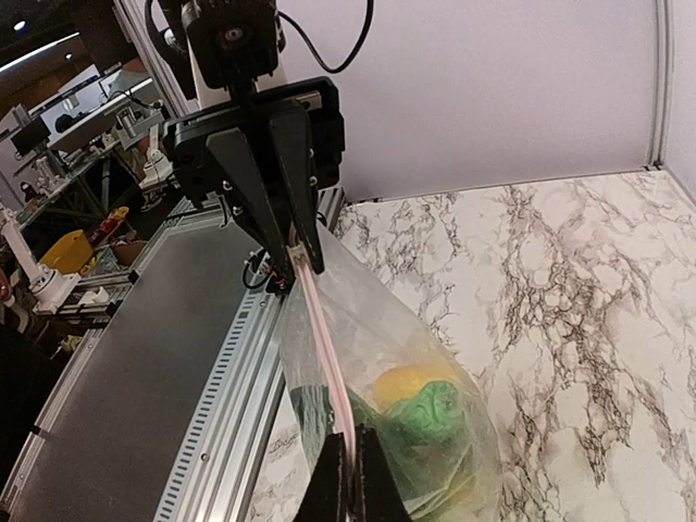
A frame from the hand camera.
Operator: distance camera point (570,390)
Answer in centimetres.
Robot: 35.2 cm
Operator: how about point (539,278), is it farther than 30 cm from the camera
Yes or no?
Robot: Yes
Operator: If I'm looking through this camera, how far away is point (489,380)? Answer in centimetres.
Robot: 40.3 cm
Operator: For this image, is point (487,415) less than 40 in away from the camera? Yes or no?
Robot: Yes
